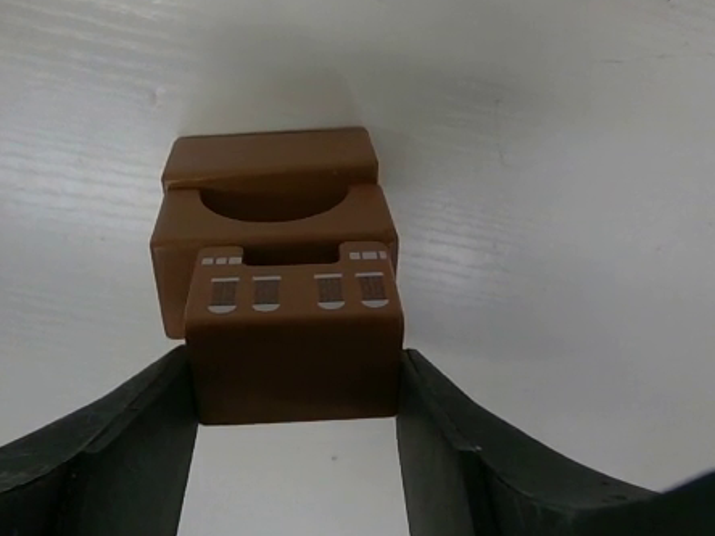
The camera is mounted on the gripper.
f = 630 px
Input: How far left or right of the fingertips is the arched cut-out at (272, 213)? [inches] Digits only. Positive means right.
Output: -0.3
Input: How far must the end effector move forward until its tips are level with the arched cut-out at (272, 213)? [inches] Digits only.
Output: 1.8
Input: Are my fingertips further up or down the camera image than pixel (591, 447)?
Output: up
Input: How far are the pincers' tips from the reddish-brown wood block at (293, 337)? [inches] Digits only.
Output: 0.8
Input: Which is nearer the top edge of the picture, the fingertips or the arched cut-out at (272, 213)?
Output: the arched cut-out at (272, 213)
